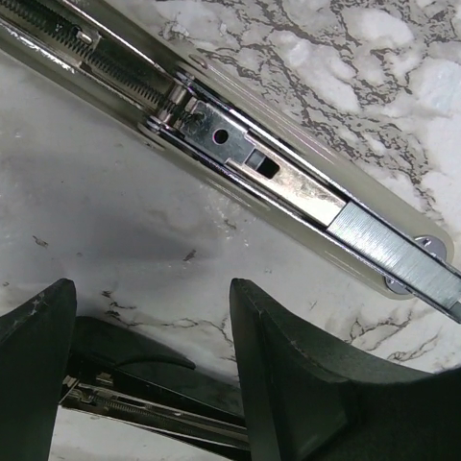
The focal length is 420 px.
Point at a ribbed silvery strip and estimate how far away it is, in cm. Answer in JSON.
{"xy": [355, 226], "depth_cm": 13.5}
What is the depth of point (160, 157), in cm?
14.1
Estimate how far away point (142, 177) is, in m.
0.144
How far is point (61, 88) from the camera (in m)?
0.126
